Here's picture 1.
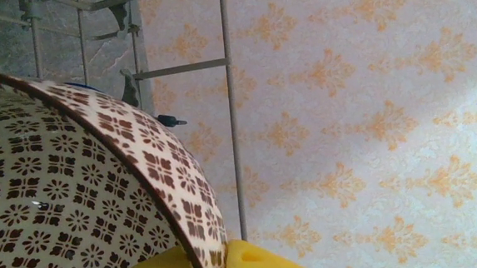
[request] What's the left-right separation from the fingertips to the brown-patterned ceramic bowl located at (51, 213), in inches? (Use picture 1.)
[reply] 2.6 in left.
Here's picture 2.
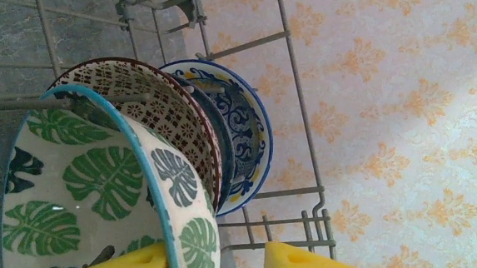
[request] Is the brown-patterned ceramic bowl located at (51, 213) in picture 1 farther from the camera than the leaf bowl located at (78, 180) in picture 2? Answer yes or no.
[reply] No.
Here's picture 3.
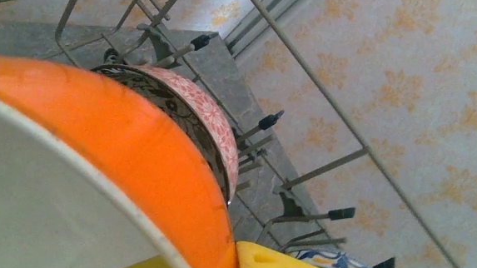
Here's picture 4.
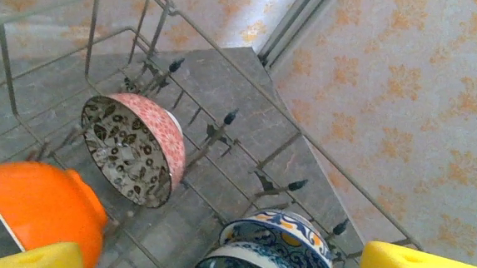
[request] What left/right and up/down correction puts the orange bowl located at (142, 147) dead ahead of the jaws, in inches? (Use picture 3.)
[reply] 0.6 in left, 1.7 in up.
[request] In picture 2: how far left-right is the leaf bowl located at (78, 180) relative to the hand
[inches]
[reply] 3.0 in left.
